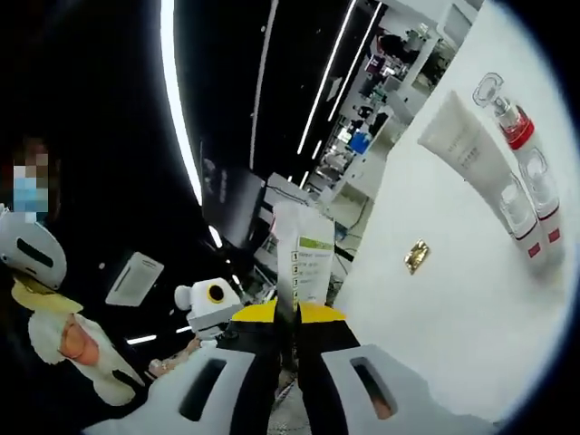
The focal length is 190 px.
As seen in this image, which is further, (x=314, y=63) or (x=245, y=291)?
(x=245, y=291)

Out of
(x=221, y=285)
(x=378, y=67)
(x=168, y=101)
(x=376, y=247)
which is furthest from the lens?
(x=378, y=67)

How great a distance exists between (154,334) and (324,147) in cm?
722.1

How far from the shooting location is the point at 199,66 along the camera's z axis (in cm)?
157.2

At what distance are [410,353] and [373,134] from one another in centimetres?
284.1

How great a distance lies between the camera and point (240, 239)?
1.052 metres

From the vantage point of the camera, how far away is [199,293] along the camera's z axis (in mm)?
222

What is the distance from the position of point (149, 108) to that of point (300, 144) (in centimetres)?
458.4

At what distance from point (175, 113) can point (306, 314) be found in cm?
207.9

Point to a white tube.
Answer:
(467, 145)

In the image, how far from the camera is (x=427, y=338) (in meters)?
0.174

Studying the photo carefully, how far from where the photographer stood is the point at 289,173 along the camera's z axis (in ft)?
18.670

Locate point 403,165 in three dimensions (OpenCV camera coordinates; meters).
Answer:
(0.499, -0.226, 0.694)

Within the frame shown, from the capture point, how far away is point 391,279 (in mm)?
373

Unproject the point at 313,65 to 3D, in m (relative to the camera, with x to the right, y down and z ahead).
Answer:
(0.597, -3.528, 3.387)

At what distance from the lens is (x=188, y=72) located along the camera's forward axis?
149.9 cm

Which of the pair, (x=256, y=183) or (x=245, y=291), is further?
(x=245, y=291)

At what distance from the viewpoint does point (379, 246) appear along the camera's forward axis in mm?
549
